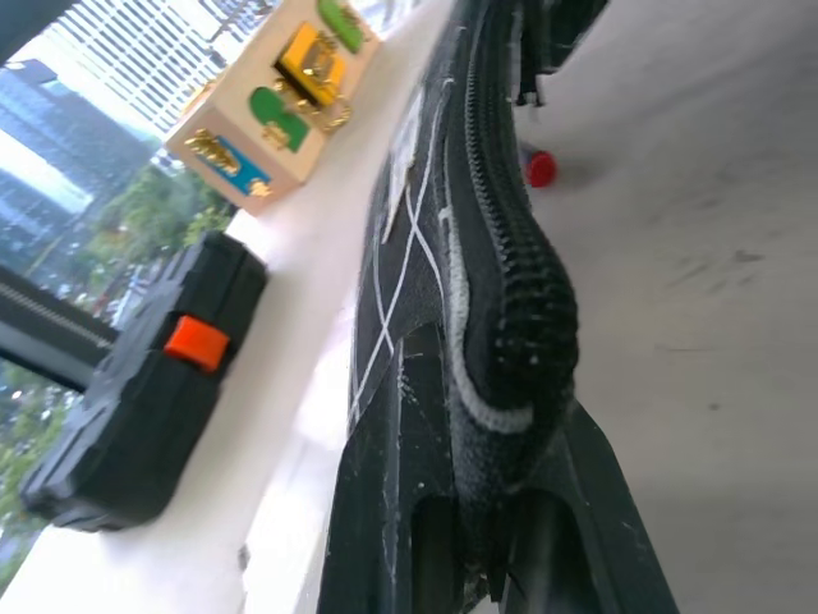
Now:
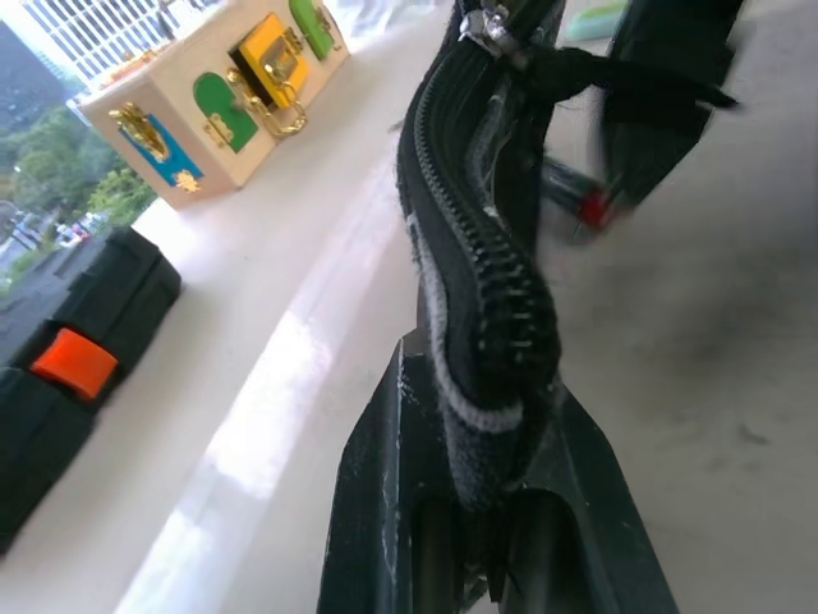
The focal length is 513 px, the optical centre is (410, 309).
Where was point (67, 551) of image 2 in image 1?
[216, 481]
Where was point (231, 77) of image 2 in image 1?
[279, 86]
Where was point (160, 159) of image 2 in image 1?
[233, 172]
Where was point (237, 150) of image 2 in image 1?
[294, 150]
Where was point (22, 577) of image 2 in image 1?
[189, 506]
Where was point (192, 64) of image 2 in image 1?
[244, 83]
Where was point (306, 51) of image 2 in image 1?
[340, 49]
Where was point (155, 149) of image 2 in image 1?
[227, 164]
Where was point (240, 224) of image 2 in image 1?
[309, 211]
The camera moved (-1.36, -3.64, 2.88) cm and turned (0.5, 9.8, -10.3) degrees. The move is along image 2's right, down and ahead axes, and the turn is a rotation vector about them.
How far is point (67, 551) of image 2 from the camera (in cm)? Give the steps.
In image 1: (216, 481)
Lens distortion: small
With the camera's turn undone = (216, 481) rotated by (-0.5, -9.8, 10.3) degrees = (75, 453)
Shift in y = 453 − 551 = -98 px
Pixels from centre = 453 − 309 = 144 px
Depth = (focal length × move down − pixels from centre × move ahead) ÷ shift = (513 × (-3.64) − 144 × 2.88) ÷ (-98) = (-1867.32 − 414.72) ÷ (-98) = -2282.04 ÷ (-98) = 23.3 cm
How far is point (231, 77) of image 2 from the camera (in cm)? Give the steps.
In image 1: (279, 86)
Lens distortion: small
With the camera's turn undone = (279, 86) rotated by (-0.5, -9.8, 10.3) degrees = (227, 51)
Shift in y = 51 − 77 = -26 px
Pixels from centre = 51 − 309 = -258 px
Depth = (focal length × move down − pixels from centre × move ahead) ÷ shift = (513 × (-3.64) − (-258) × 2.88) ÷ (-26) = (-1867.32 − (-743.04)) ÷ (-26) = -1124.28 ÷ (-26) = 43.2 cm
